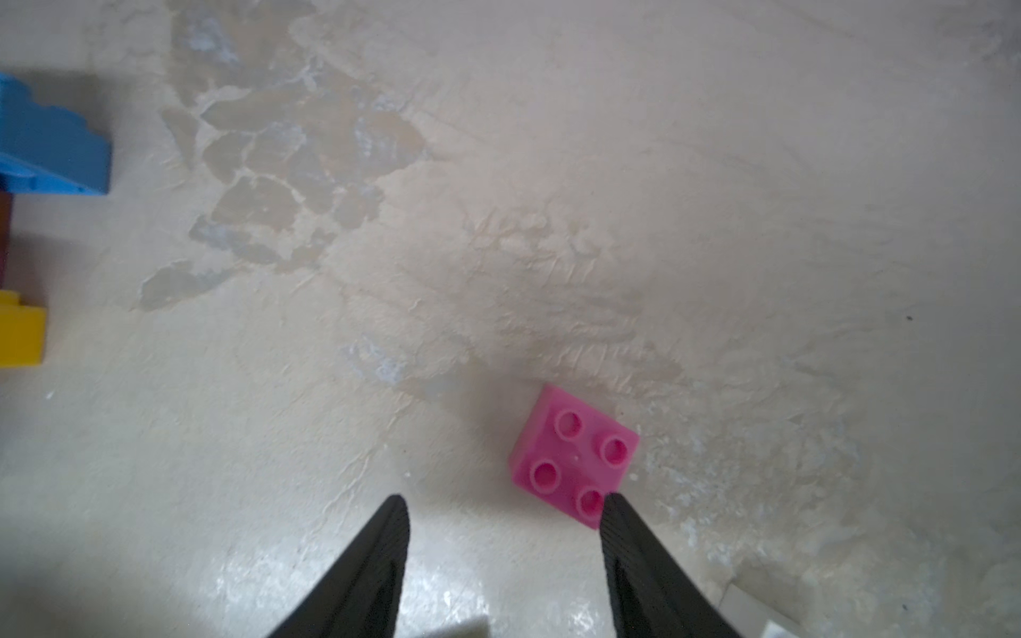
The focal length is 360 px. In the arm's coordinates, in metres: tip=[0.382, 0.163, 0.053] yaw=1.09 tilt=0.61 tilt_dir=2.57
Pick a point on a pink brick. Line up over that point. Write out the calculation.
Pink brick: pixel (572, 453)
Where the gripper would land: (500, 478)
Error right in the picture: about 0.023 m
Error up in the picture: about 0.012 m
Picture right, in the arm's axes = (cos(yaw), sin(yaw)) = (cos(1.09), sin(1.09)) = (0.462, 0.887)
Picture up, in the arm's axes = (-sin(yaw), cos(yaw)) = (-0.887, 0.462)
Move = error right * picture right + error up * picture up = 0.023 * (0.462, 0.887) + 0.012 * (-0.887, 0.462) = (0.000, 0.026) m
Goal = tip + move = (0.382, 0.163) + (0.000, 0.026) = (0.382, 0.189) m
Length of the move = sqrt(0.000^2 + 0.026^2) = 0.026 m
Lined up to begin with (within 0.02 m)? 0.026 >= 0.02, so no
